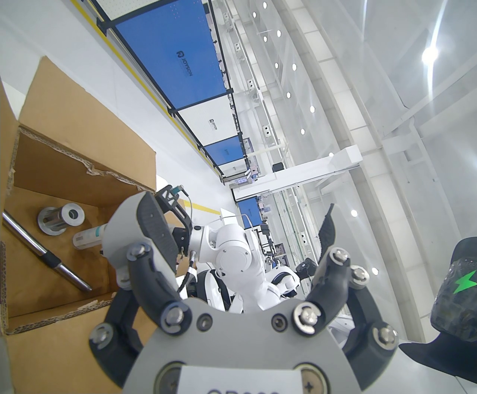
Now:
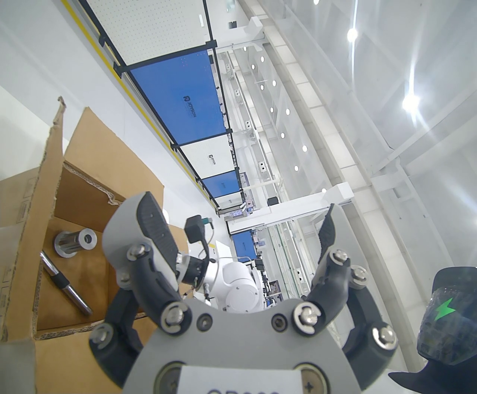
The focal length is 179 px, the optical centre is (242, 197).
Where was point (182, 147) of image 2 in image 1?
[180, 111]
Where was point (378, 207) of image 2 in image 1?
[387, 171]
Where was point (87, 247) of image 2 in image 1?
[74, 223]
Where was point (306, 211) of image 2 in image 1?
[311, 177]
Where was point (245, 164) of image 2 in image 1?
[248, 129]
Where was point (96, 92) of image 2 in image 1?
[79, 53]
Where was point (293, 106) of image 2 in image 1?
[300, 60]
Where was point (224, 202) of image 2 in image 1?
[228, 169]
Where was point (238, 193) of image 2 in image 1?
[242, 160]
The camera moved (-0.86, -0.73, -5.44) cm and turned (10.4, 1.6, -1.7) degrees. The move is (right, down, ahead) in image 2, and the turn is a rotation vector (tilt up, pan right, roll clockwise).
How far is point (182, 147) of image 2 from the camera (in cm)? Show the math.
In image 1: (180, 111)
Lens distortion: small
With the camera's turn undone = (180, 111) rotated by (-10.4, -1.6, 1.7) degrees = (181, 146)
Shift in x = 181 - 182 = -1 px, too small to triangulate
Estimated depth: about 329.3 cm
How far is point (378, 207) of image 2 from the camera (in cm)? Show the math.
In image 1: (387, 171)
Lens distortion: small
With the camera's turn undone = (387, 171) rotated by (-10.4, -1.6, 1.7) degrees = (378, 208)
Shift in y = 208 - 207 = 1 px, too small to triangulate
Estimated depth: about 486.7 cm
